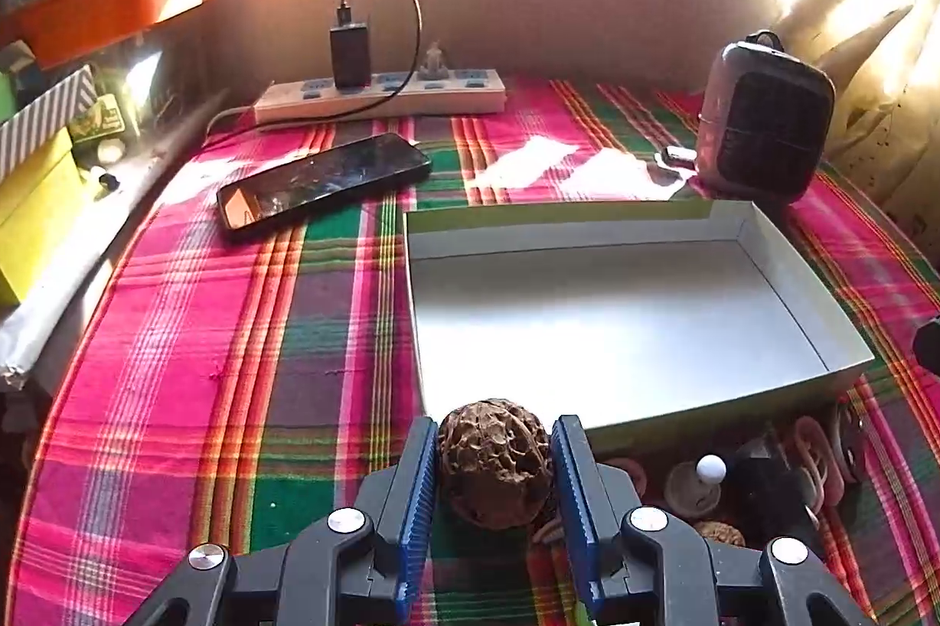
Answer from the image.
(1) How much jaw opening does the walnut at x=495, y=467 require (mm)? Tell me briefly.
Solution: Just about 25 mm.
(2) Is the walnut at x=495, y=467 farther from the camera than the power strip, or is it the other way around? Tell me briefly.
Solution: The power strip, I'd say.
